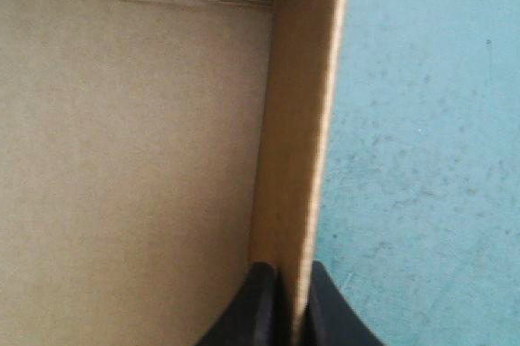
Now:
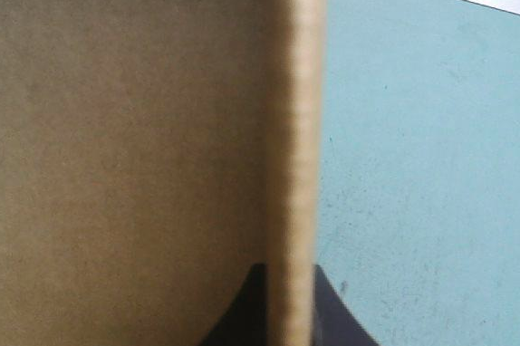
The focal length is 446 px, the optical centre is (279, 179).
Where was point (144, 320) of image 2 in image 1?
out of view
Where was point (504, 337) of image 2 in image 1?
out of view
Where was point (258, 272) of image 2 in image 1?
on the gripper
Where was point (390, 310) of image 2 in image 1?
out of view
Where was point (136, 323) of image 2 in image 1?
out of view
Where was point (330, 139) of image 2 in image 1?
[515, 9]
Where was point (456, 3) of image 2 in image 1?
out of view
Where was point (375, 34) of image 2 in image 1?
out of view
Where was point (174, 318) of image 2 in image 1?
out of view
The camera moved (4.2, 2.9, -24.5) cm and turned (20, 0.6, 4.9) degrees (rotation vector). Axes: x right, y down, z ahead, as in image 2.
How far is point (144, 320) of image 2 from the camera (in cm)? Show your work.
Same point in image 1: out of view, so can't triangulate
Estimated depth ~ 16.1 cm
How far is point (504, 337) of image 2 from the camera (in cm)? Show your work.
Same point in image 1: out of view, so can't triangulate
Estimated depth ~ 40.6 cm
